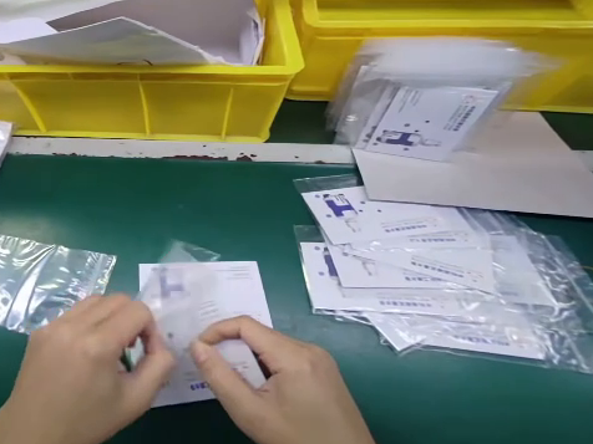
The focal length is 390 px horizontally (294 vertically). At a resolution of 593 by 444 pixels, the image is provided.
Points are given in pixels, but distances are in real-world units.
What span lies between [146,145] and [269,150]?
0.512ft

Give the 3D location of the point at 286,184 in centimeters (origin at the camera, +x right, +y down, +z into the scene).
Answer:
(-0.9, -5.6, 49.8)

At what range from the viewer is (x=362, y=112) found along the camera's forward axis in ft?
1.629

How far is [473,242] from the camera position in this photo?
19.77 inches

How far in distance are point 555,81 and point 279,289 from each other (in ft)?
1.552

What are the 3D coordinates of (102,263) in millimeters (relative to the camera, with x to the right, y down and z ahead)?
(-193, 66, 403)

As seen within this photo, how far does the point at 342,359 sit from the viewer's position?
1.406 ft

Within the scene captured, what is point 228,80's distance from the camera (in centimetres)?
38.1

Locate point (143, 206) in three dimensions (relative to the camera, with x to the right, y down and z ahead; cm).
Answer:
(-16.4, -1.5, 44.0)

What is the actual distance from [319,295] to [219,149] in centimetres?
23.3

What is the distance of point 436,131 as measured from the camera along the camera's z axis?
51.3cm

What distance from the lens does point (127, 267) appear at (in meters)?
0.410

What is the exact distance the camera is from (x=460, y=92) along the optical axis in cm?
46.7

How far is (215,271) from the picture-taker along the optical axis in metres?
0.431

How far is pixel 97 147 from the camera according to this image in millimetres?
459
